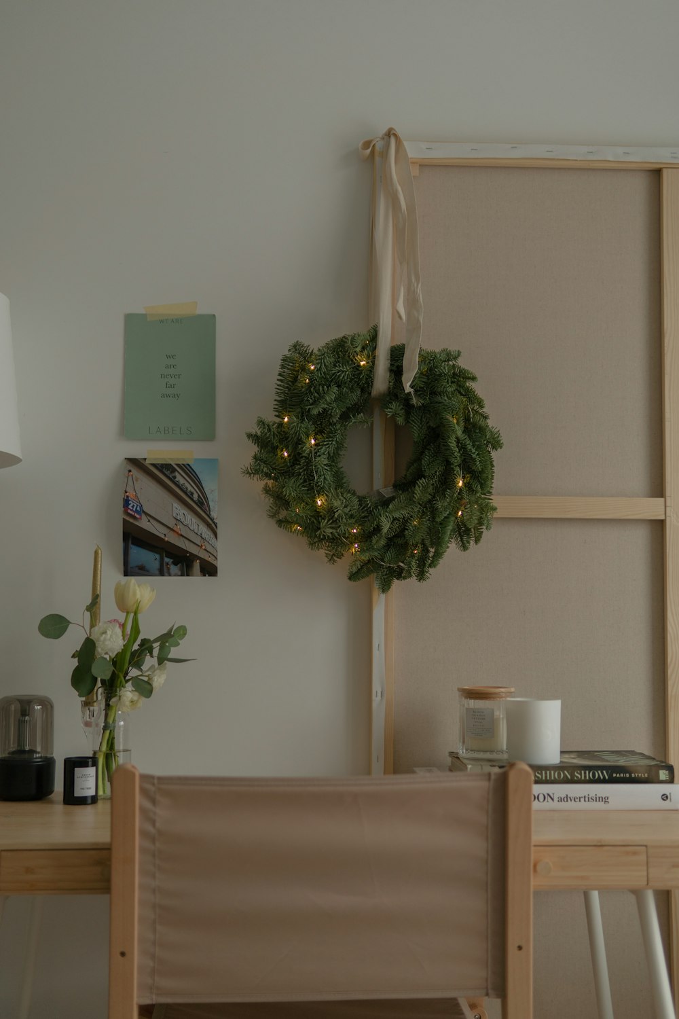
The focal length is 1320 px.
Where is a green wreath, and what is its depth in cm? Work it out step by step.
Pixel: (414, 495)
Endpoints: (276, 387), (481, 534)
Apparent size = sqrt((481 - 276)**2 + (534 - 387)**2) = 252 px
Actual size ~ 40.1 cm
Depth = focal length * actual size / apparent size = 1320 * 40.1 / 252 = 210.0 cm
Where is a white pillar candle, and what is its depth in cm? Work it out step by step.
Pixel: (534, 731)
Endpoints: (526, 697), (540, 763)
Apparent size = sqrt((540 - 526)**2 + (763 - 697)**2) = 67 px
Actual size ~ 10.3 cm
Depth = focal length * actual size / apparent size = 1320 * 10.3 / 67 = 202.9 cm
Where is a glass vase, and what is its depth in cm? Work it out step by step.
Pixel: (106, 737)
Endpoints: (102, 687), (109, 796)
Apparent size = sqrt((109 - 102)**2 + (796 - 687)**2) = 109 px
Actual size ~ 17.0 cm
Depth = focal length * actual size / apparent size = 1320 * 17.0 / 109 = 205.9 cm
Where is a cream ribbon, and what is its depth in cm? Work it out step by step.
Pixel: (393, 256)
Endpoints: (389, 128), (405, 390)
Apparent size = sqrt((405 - 389)**2 + (390 - 128)**2) = 262 px
Actual size ~ 43.3 cm
Depth = focal length * actual size / apparent size = 1320 * 43.3 / 262 = 218.2 cm
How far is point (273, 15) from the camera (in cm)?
224.4
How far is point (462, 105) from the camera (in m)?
2.248
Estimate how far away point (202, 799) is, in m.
1.561
